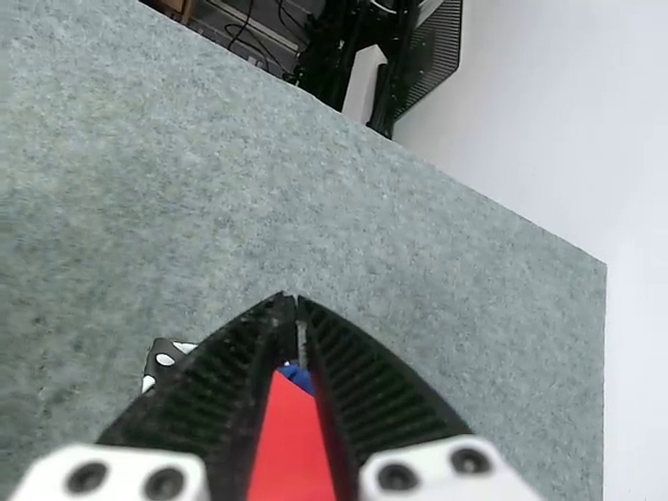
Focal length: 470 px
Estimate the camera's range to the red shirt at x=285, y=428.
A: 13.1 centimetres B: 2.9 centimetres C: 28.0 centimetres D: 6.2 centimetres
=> C
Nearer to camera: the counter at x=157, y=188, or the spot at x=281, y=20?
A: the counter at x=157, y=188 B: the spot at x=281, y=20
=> A
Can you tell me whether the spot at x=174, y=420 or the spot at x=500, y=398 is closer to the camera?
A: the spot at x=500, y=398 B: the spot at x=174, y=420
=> B
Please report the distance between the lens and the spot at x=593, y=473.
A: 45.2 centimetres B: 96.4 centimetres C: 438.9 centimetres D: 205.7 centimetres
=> A
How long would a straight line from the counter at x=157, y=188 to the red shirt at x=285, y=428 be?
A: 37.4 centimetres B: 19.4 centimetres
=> B
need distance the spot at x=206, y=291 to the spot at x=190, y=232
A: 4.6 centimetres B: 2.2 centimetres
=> A
